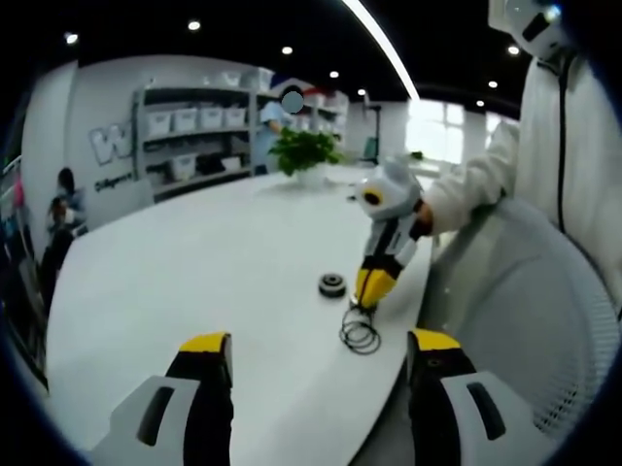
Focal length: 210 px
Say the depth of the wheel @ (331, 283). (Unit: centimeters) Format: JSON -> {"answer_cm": 29.9}
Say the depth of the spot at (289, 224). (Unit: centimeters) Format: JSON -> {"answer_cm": 56.0}
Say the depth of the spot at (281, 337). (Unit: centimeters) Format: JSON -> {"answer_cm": 22.9}
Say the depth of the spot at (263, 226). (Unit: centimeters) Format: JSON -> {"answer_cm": 54.8}
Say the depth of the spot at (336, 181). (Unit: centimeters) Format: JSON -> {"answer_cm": 119.5}
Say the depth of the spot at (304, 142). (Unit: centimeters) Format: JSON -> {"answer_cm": 86.4}
